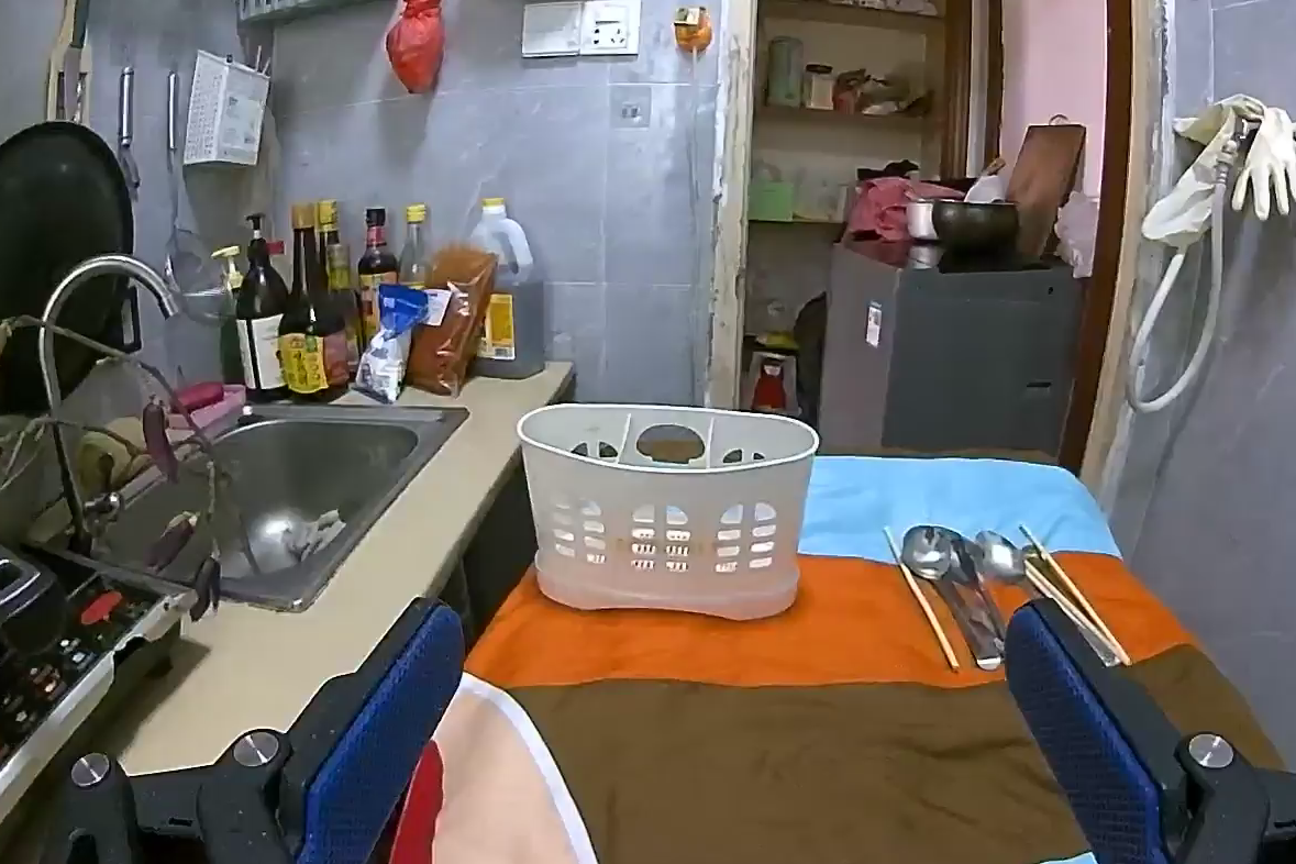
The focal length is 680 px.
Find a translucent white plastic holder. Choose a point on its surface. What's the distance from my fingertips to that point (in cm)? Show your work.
Where the fingertips would meet: at (725, 592), depth ≈ 13.1 cm
Translucent white plastic holder: at (628, 530), depth ≈ 41.9 cm
Forward = object depth − fingertip depth = 41.9 − 13.1 = 28.8 cm
Right of the fingertips ≈ -6.2 cm
Down from the fingertips ≈ 3.7 cm
Total distance = √(forward² + right² + down²) = √(28.8² + (-6.2)² + 3.7²) = 29.7 cm
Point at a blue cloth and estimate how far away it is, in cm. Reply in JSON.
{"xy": [854, 496], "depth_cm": 61.0}
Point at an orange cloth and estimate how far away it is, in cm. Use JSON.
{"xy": [854, 624], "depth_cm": 45.4}
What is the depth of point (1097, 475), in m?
1.149
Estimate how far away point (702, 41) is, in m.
0.862
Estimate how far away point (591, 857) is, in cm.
26.5
